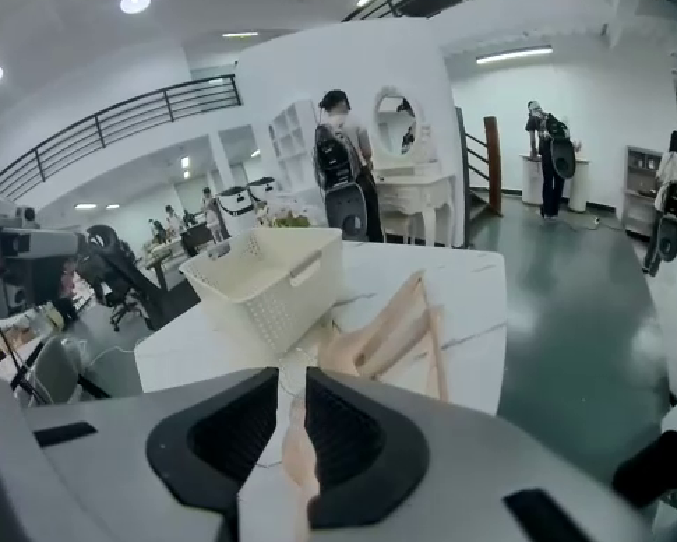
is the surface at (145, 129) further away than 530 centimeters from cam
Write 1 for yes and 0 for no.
0
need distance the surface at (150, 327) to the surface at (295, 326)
141.3 centimeters
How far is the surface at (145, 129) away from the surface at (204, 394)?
509.6 centimeters
